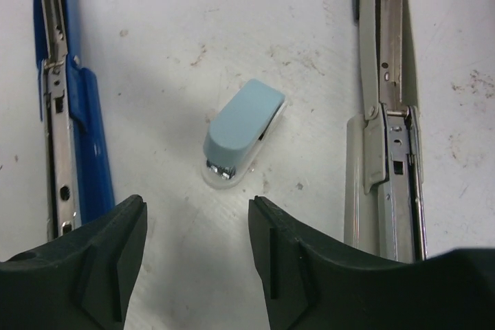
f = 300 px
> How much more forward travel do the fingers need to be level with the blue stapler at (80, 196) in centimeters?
1.2 centimeters
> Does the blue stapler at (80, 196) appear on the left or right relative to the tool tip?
Left
